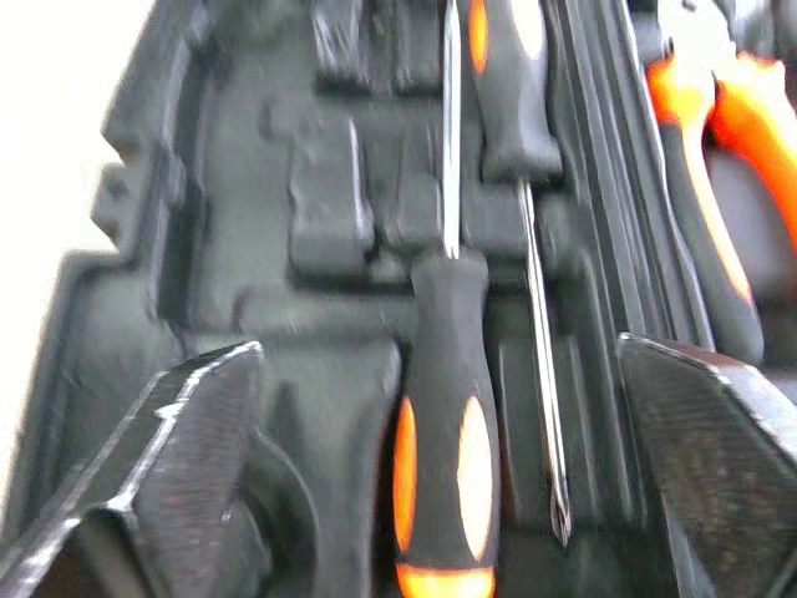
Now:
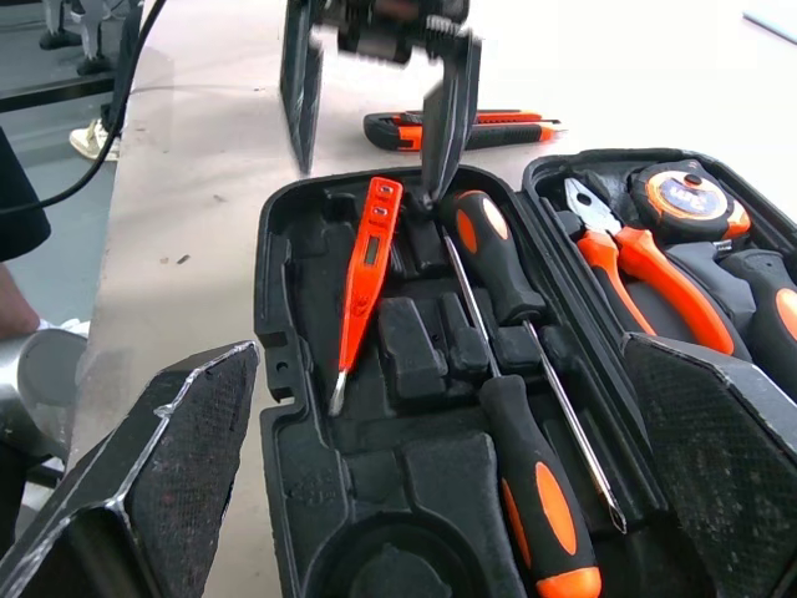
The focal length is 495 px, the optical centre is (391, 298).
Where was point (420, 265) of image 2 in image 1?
[398, 76]
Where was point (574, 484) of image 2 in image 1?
[513, 446]
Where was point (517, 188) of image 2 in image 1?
out of view
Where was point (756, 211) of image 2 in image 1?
out of view
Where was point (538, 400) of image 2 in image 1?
[507, 305]
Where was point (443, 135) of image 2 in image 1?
out of view
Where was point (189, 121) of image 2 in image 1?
out of view
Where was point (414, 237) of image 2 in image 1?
[401, 31]
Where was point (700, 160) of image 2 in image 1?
out of view
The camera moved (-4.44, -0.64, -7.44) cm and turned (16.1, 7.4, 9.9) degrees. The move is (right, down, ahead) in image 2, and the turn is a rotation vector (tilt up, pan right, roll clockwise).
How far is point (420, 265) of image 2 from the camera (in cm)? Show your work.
Same point in image 1: (398, 76)
Lens distortion: small
Corrected for the turn = (398, 76) rotated by (-16.1, -7.4, -9.9) degrees = (311, 233)
Parallax in x = 311 - 420 = -109 px
Pixels from centre = 311 - 391 = -80 px
Depth = (focal length * move right - pixels from centre * move ahead) / parallax = (495 * (-4.44) - (-80) * (-7.44)) / (-109) = (-2197.8 - 595.2) / (-109) = -2793 / (-109) = 25.6 cm
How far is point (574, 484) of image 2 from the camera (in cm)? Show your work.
Same point in image 1: (513, 446)
Lens distortion: small
Corrected for the turn = (513, 446) rotated by (-16.1, -7.4, -9.9) degrees = (497, 587)
Parallax in y = 587 - 484 = 103 px
Pixels from centre = 587 - 298 = 289 px
Depth = (focal length * move down - pixels from centre * move ahead) / parallax = (495 * (-0.64) - 289 * (-7.44)) / 103 = (-316.8 - (-2150.16)) / 103 = 1833.36 / 103 = 17.8 cm
